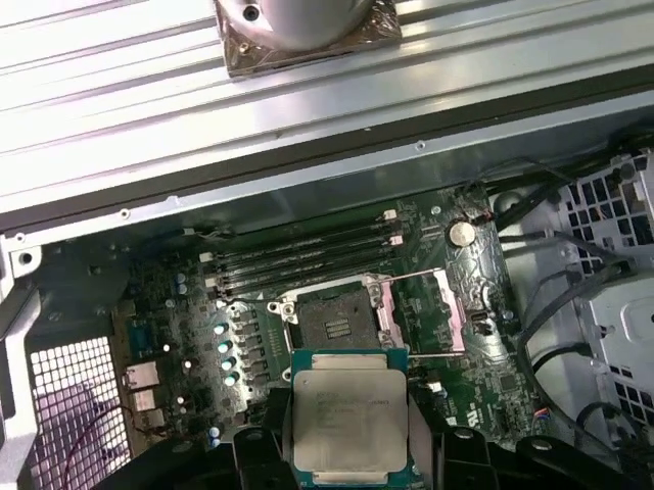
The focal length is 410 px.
Query: I'd like to know the distance between the cpu cover at pixel column 429, row 310 and the spot at column 310, row 316. Answer in a sentence.
Result: They're about 95 millimeters apart.
Query: The spot at column 243, row 469 is how far from the camera? Tell me briefly.
Result: Roughly 96 millimeters.
Query: Measure the straight-line distance from the spot at column 451, row 252 to the spot at column 236, row 322. Answer in a sentence.
Result: They're about 181 millimeters apart.
Query: Quick one: depth of the cpu cover at pixel column 429, row 310? Tell me briefly.
Result: Maybe 324 millimeters.
